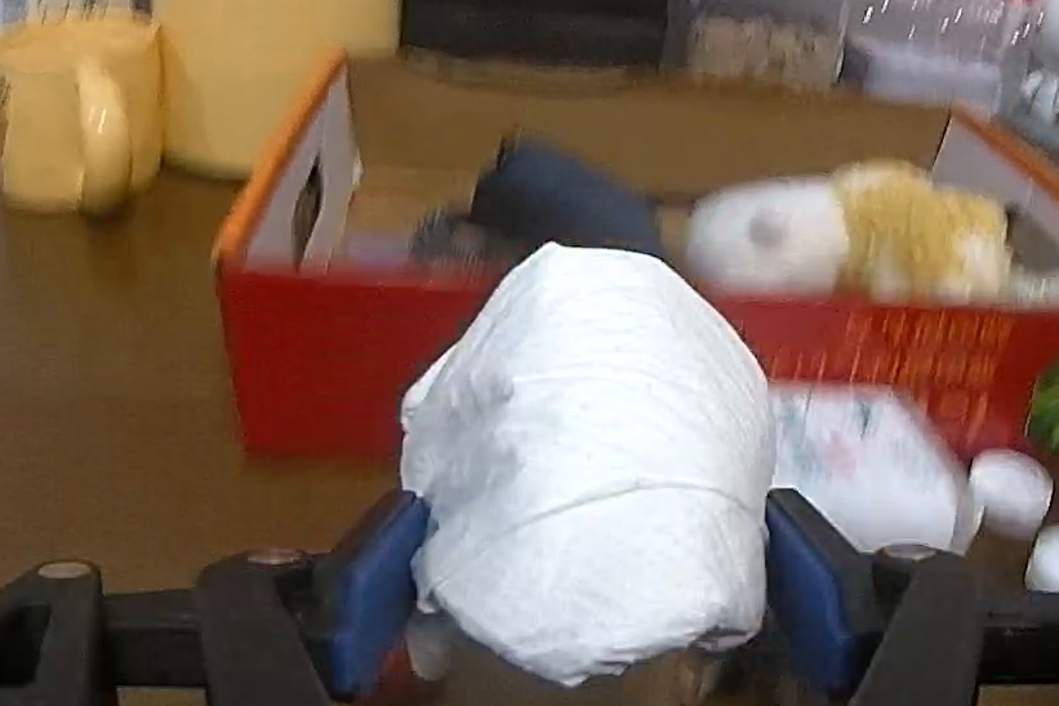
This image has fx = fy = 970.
### Someone sharing the camera's viewpoint is told to glance toward the yellow mug. With 12 o'clock straight ahead, should they glance nearer 9 o'clock or 3 o'clock?
A: 9 o'clock B: 3 o'clock
A

### A graduated filter darkens the photo progressively toward its top edge. Which of the yellow mug or the white tissue wad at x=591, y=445 gets darkened more?
A: the white tissue wad B: the yellow mug
B

### To correct an aim that landed on the plush toy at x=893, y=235 when the yellow mug was the target, which way in the image should it move, right or left?
A: left B: right
A

### Would the yellow mug need a longer hook than the white tissue wad to pull it in to the camera?
A: no B: yes
B

### Would the left-right distance between the white tissue wad and the plush toy start shrinking if the white tissue wad rolled toward the right of the picture?
A: yes B: no
A

### Would a student be correct in claiming the camera is closer to the white tissue wad than to the plush toy?
A: yes B: no
A

